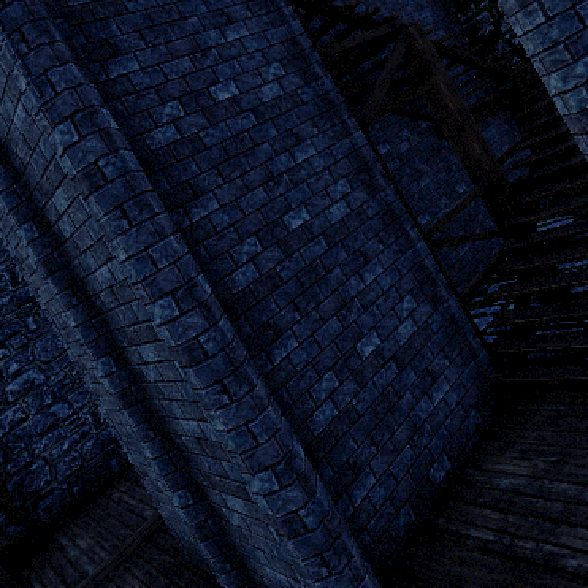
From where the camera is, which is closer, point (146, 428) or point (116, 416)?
point (146, 428)

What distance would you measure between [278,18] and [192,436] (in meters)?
4.60

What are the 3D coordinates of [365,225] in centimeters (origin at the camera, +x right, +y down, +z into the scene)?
(77, -79, 583)

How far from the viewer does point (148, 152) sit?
4.28m

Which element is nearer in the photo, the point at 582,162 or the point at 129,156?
the point at 129,156

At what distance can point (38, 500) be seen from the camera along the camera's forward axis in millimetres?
9678

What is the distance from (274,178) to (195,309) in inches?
78.0

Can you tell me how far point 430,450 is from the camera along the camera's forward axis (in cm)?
581

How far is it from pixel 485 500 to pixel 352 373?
65.5 inches

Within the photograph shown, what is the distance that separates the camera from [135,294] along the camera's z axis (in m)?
3.88

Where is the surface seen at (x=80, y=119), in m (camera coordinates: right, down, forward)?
(-1.56, -1.27, 3.39)

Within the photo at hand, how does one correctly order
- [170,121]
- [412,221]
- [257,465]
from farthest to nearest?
[412,221] > [170,121] > [257,465]

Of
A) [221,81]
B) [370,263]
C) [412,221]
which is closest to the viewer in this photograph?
[221,81]

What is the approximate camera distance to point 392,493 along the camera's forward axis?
17.7 ft

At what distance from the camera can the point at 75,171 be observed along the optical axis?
3524 millimetres

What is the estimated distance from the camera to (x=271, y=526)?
425cm

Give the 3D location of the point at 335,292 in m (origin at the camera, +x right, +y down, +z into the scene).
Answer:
(0.39, -0.04, 5.38)

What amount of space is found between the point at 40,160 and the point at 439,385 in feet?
15.6

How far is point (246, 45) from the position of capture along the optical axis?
5.21 m

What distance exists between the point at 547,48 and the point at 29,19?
4.01 metres

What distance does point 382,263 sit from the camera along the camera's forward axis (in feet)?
19.3

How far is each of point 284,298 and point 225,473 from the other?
1.62 m

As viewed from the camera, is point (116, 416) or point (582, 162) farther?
point (582, 162)
